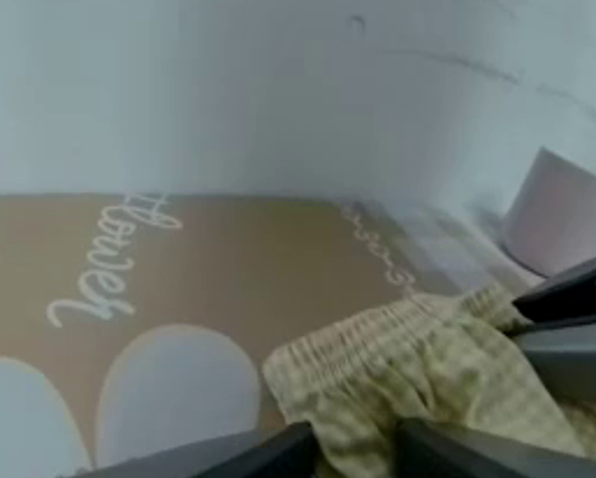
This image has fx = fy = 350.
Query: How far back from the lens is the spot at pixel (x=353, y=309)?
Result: Somewhere near 17.7cm.
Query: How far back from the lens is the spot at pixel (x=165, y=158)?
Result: Somewhere near 24.2cm.
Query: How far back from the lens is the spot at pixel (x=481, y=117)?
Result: Somewhere near 28.1cm.
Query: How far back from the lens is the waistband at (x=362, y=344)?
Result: Somewhere near 11.6cm.
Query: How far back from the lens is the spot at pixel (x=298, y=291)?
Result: Somewhere near 18.4cm.
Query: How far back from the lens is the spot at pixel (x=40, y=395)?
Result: Somewhere near 10.9cm.
